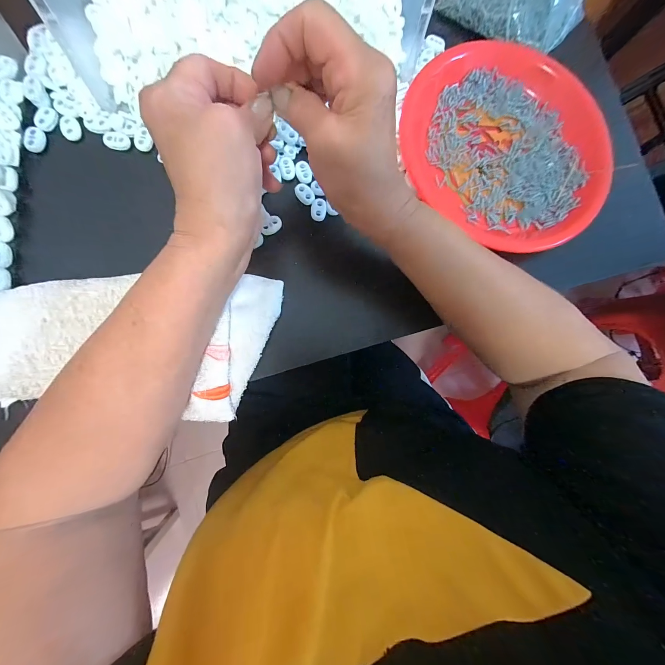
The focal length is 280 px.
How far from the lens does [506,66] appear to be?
31.8cm

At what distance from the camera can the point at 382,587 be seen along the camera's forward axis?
166 mm

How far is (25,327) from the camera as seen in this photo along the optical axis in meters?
0.208

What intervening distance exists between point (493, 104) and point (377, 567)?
0.456 m

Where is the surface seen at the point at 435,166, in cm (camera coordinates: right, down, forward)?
(11.0, -17.8, 30.2)

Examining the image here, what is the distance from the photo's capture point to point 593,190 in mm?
304

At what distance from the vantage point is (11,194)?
0.245 m

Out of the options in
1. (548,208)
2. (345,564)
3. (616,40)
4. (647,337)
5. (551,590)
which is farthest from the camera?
(647,337)

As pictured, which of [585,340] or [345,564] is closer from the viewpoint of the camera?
[345,564]

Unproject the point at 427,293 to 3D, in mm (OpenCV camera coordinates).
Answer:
(81, -33, 239)

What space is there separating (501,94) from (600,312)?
1.119 meters

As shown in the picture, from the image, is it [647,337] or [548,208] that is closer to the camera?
[548,208]

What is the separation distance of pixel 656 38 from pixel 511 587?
875 millimetres

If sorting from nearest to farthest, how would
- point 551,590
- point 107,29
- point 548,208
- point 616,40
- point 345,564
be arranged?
point 551,590 < point 345,564 < point 107,29 < point 548,208 < point 616,40

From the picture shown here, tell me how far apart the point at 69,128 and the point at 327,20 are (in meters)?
0.268

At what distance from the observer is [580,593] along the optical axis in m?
0.137

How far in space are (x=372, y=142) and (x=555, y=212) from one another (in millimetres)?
260

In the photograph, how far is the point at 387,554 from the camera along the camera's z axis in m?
0.181

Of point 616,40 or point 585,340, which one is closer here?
point 585,340

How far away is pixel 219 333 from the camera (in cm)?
23.4

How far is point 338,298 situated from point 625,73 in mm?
780

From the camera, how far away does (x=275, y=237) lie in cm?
28.0

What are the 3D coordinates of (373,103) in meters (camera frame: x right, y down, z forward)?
(0.022, -0.124, 0.153)
